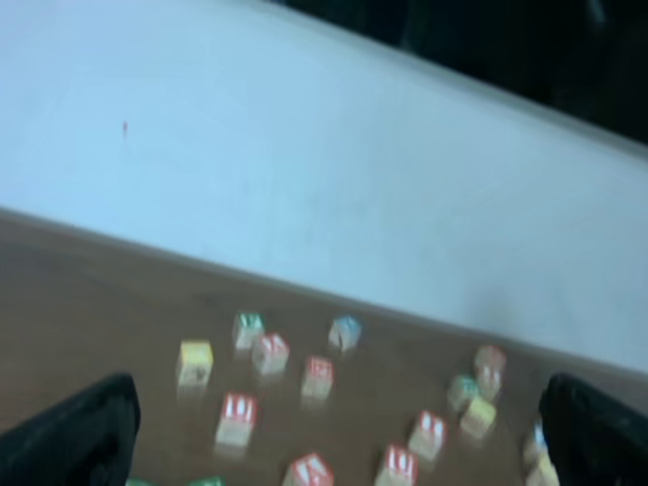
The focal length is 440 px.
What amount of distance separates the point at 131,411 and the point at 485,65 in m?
0.639

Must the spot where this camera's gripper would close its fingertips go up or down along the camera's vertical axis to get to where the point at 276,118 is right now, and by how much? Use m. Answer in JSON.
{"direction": "up", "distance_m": 0.207}

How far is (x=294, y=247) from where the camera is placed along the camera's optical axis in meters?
0.692

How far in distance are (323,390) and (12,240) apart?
1.481 feet

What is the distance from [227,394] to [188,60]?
42.2 centimetres

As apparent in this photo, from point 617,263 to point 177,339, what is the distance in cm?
71.9

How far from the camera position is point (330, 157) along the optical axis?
63.8 centimetres

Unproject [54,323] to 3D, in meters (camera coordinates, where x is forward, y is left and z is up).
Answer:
(0.478, 0.291, -0.087)

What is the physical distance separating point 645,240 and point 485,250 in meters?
0.283

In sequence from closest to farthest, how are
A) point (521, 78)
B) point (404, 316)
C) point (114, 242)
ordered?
point (521, 78) → point (114, 242) → point (404, 316)

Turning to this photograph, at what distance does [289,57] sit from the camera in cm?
58.3

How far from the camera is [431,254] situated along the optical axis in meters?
0.710

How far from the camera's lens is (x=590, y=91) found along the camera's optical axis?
624 mm

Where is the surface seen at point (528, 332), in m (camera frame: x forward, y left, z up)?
(0.786, -0.372, -0.164)

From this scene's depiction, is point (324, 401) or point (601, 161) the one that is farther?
point (601, 161)

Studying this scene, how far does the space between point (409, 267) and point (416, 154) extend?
187mm

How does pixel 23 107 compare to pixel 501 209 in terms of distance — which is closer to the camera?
pixel 23 107

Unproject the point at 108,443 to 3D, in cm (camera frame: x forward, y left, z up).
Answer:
(8.6, 4.2, -3.9)

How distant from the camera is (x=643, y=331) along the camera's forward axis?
80.4 cm

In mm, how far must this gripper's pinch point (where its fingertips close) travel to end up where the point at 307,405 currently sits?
415

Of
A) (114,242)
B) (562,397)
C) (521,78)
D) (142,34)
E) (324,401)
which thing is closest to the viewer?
(562,397)

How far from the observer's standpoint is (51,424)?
0.071 metres

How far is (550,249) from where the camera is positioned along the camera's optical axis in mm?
721

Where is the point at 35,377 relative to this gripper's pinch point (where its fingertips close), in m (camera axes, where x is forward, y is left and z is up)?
(0.314, 0.268, -0.091)

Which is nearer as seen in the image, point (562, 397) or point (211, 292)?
point (562, 397)

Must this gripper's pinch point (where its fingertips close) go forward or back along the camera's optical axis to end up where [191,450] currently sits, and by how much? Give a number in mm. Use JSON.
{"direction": "forward", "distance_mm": 297}

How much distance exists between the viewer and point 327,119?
617 mm
